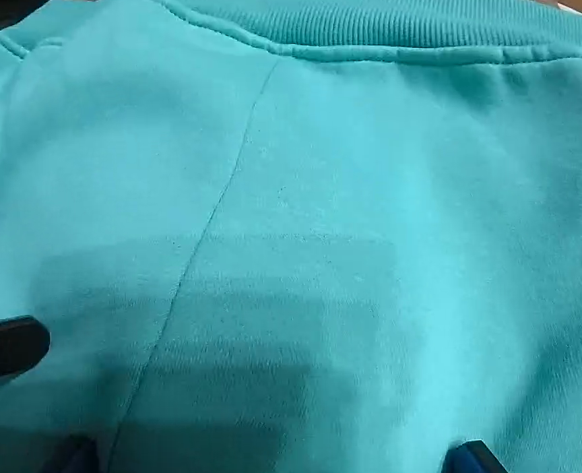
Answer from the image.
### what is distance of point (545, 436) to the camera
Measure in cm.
8.9 cm

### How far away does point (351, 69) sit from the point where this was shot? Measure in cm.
15.2 cm

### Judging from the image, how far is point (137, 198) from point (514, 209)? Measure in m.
0.121 m

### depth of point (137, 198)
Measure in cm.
12.7 cm

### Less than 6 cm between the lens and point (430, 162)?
No

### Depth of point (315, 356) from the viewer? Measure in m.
0.100 m

